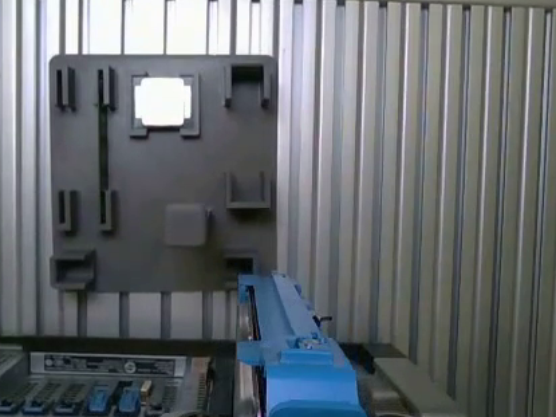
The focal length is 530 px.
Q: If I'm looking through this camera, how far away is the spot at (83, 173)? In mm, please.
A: approx. 470 mm
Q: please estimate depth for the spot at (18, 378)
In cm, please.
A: approx. 42.4 cm
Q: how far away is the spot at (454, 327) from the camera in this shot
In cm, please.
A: approx. 52.0 cm
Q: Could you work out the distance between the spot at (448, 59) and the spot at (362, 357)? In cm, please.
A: approx. 29.0 cm
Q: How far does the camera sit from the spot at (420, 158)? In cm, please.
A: approx. 51.8 cm
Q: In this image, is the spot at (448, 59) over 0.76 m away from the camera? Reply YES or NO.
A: NO
